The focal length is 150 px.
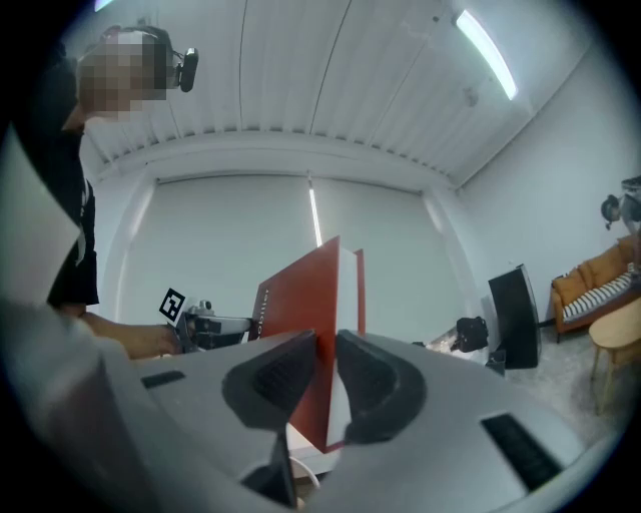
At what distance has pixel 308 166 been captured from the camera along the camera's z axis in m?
1.492

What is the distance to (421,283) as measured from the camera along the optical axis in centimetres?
135.8

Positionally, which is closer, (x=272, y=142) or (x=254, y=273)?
(x=254, y=273)

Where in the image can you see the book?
[299,300]

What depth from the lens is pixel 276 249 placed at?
1118 mm

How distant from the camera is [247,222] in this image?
3.752ft

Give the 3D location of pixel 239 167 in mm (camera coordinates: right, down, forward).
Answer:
(-877, -881, 1304)

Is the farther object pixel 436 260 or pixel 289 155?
pixel 436 260

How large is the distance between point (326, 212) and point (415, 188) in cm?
155.3

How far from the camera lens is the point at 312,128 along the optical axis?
1327mm

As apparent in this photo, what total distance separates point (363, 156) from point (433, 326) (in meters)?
1.930

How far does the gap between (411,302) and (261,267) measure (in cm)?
129.7

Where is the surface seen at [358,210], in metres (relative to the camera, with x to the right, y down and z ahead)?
(0.333, -0.444, 1.508)

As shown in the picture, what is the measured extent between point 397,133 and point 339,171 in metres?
0.878

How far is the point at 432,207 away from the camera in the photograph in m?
1.887

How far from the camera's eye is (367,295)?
3.797 feet

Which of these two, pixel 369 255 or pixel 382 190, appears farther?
pixel 382 190

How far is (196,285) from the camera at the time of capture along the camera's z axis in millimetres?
855
